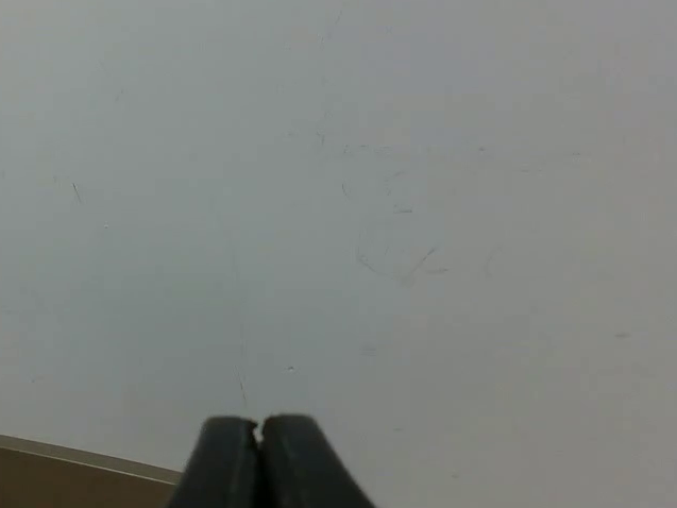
Q1. How far does the camera sit from the pale wall at (x=206, y=105)?
A1. 63.0 centimeters

Q2. Quick one: depth of the spot at (x=539, y=90)?
A2. 56.3 centimeters

Q3. More than 40 centimeters between the camera and the spot at (x=66, y=165)? (Y/N)
A3. Y

Q4. I'd like the distance from the camera to the spot at (x=483, y=475).
A4. 65.1 centimeters

